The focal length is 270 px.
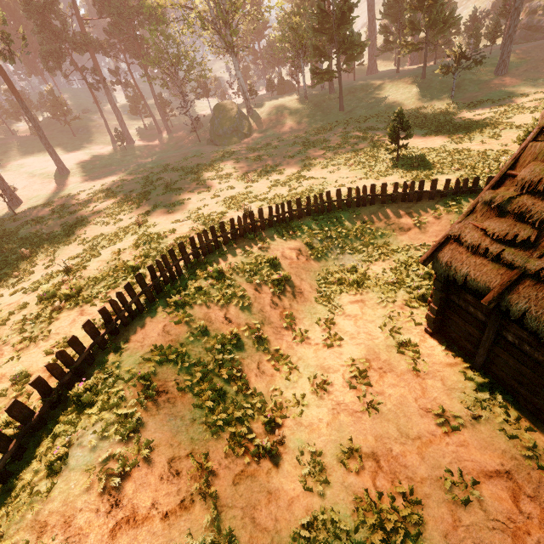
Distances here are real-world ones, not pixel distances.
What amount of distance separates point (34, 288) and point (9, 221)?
71.3 feet

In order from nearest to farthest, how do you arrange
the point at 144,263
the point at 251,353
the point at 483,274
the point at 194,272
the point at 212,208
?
the point at 483,274 → the point at 251,353 → the point at 194,272 → the point at 144,263 → the point at 212,208

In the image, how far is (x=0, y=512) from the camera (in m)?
5.21

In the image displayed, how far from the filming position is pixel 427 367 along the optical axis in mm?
8930

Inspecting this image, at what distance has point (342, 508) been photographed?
261 inches

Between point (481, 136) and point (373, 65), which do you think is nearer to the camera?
point (481, 136)

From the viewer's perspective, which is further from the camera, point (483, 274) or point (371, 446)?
point (371, 446)

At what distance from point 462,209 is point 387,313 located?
25.3ft

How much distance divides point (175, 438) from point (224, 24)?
47.9 metres

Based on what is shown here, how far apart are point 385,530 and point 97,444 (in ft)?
22.3

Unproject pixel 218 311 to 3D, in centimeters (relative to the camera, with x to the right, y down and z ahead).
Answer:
(-213, 159, 1091)

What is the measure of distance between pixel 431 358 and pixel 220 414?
710 cm

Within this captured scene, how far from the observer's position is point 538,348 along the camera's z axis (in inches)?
256

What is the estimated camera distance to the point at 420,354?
9344 millimetres

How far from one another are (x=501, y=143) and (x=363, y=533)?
24469mm

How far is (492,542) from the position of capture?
18.7 feet

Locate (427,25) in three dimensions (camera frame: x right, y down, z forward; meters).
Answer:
(17.41, -27.47, 30.36)

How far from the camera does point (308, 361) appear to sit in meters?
10.1

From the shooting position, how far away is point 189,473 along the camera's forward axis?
21.1 feet

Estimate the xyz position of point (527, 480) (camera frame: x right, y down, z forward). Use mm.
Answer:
(5950, 4861, 6336)

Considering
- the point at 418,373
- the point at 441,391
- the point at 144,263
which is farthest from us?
the point at 144,263

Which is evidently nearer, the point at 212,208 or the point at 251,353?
the point at 251,353

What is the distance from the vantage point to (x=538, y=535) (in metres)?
5.66
